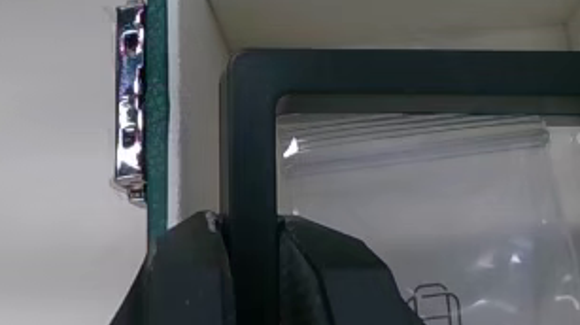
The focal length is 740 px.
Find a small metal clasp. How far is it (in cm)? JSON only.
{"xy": [129, 17], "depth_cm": 12.9}
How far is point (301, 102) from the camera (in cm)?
10.3
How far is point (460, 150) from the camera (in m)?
0.111
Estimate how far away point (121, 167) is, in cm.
12.3
